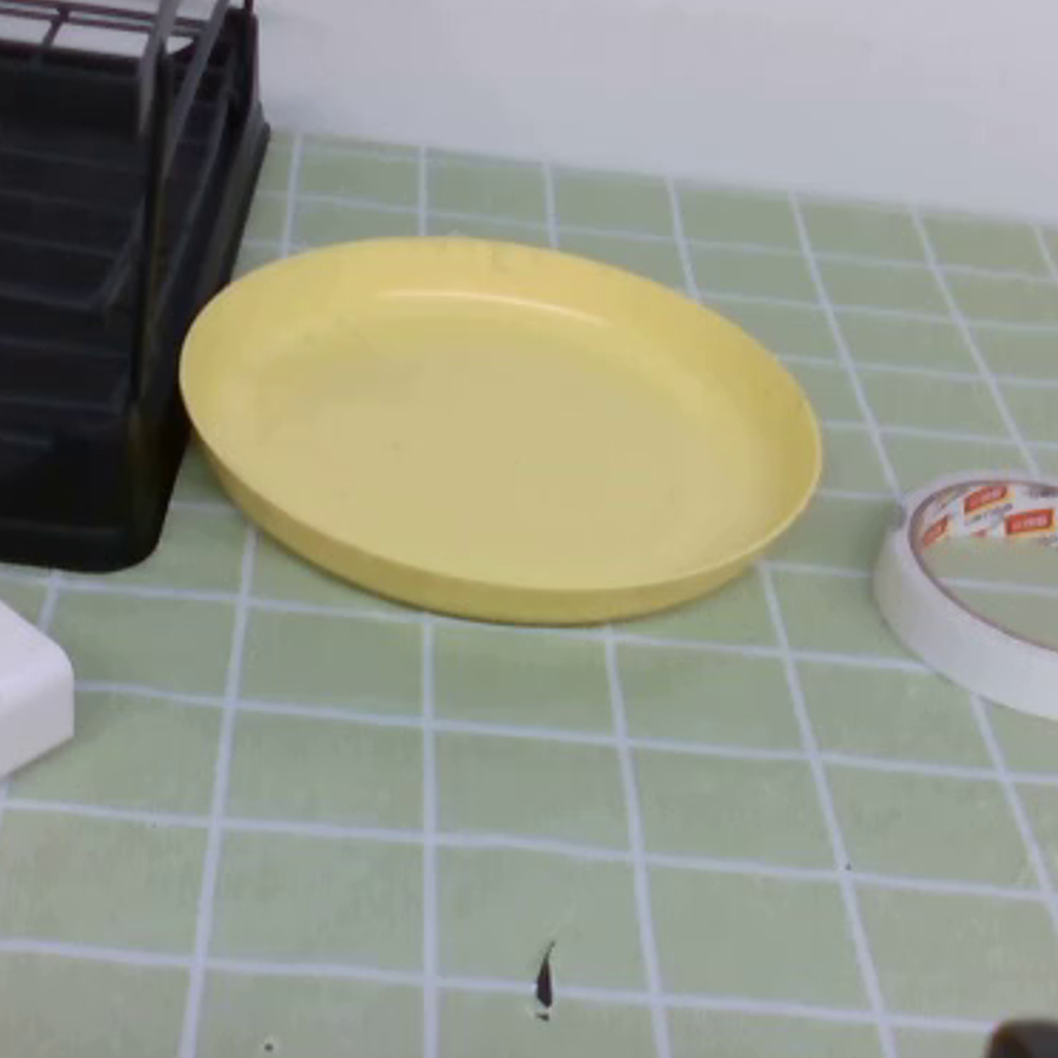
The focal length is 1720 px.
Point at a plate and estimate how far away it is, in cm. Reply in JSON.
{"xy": [490, 430], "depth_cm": 55.5}
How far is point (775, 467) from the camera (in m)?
0.545
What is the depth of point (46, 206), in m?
0.579
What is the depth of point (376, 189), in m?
0.683
